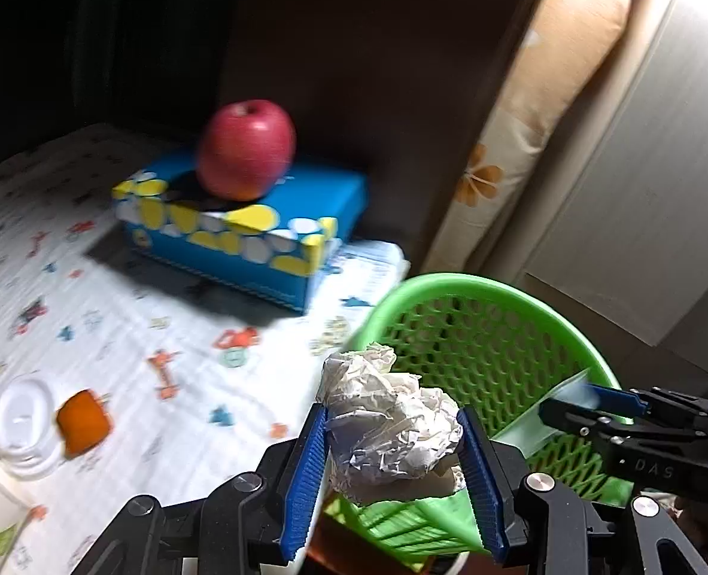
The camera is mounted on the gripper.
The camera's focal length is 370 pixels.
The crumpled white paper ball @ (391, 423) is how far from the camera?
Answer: 11.1cm.
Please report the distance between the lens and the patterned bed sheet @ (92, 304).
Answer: 29.5cm.
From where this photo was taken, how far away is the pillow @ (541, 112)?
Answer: 53.1cm.
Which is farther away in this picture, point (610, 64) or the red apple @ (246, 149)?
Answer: Point (610, 64).
